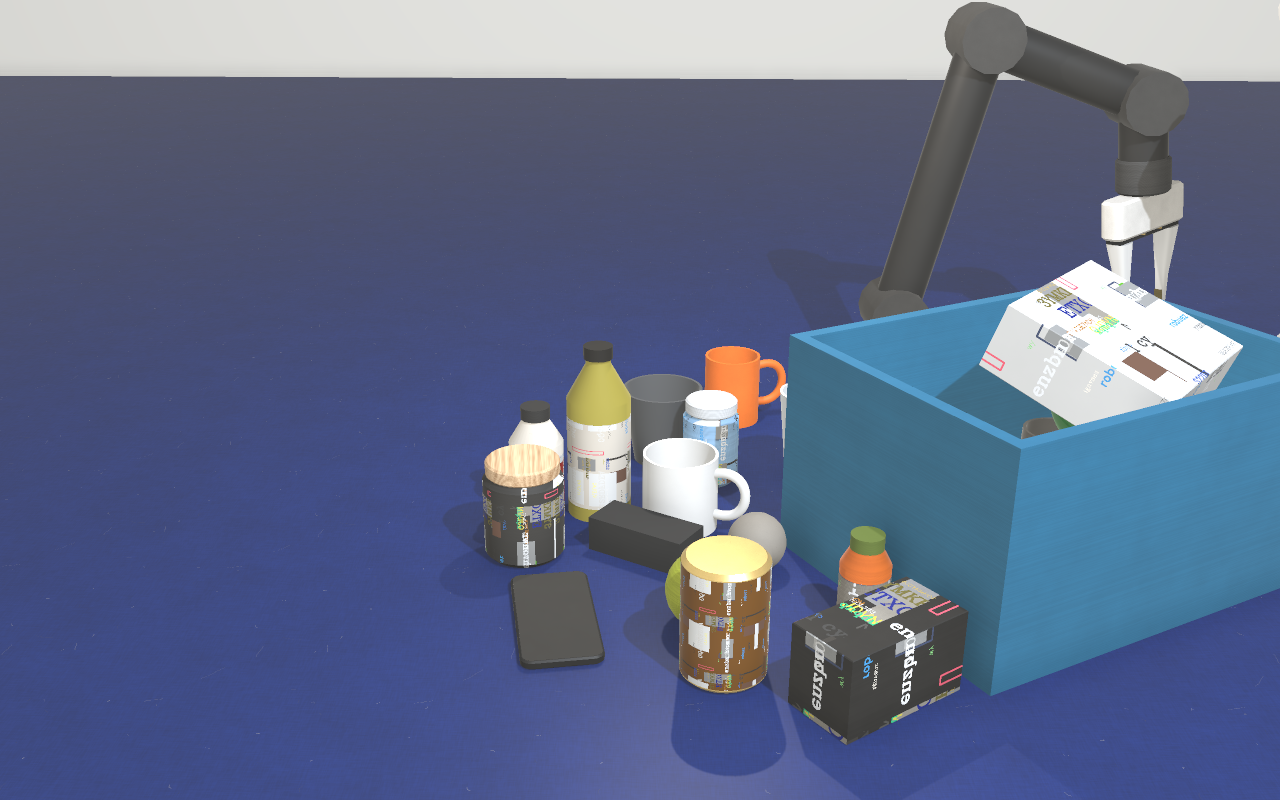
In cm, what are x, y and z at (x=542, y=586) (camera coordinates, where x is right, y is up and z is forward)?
(-9.0, -17.3, 118.2)

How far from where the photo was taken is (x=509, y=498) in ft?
3.93

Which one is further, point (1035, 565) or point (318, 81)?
point (318, 81)

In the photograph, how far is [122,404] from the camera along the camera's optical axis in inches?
63.67

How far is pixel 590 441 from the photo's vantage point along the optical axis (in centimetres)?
128.6

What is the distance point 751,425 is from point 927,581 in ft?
1.65

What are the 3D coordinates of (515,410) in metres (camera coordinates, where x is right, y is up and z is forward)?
(-0.156, -0.013, 1.603)

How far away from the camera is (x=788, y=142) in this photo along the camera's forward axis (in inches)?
130.13

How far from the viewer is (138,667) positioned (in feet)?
3.52

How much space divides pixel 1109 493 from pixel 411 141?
8.475 ft

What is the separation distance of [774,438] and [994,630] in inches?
21.15

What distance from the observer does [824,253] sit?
2298mm

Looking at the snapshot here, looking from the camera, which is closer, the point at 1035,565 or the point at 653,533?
the point at 1035,565

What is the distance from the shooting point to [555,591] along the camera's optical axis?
1.17 metres

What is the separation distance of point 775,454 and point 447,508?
0.39m

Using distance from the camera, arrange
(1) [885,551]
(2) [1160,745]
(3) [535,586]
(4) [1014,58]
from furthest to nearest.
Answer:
(4) [1014,58]
(3) [535,586]
(1) [885,551]
(2) [1160,745]

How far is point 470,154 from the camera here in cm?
314.3
